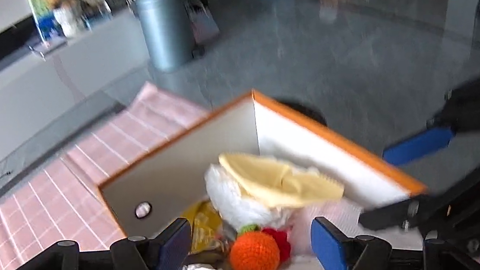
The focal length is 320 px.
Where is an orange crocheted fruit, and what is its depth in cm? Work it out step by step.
Location: (254, 254)
Edges: (229, 256), (279, 256)
Size in pixels = 279 − 229 = 50 px
True size ≈ 3.9 cm
Depth = focal length × true size / size in pixels = 320 × 3.9 / 50 = 25.0 cm
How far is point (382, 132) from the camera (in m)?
1.067
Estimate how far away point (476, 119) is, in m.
0.167
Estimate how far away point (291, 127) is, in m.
0.356
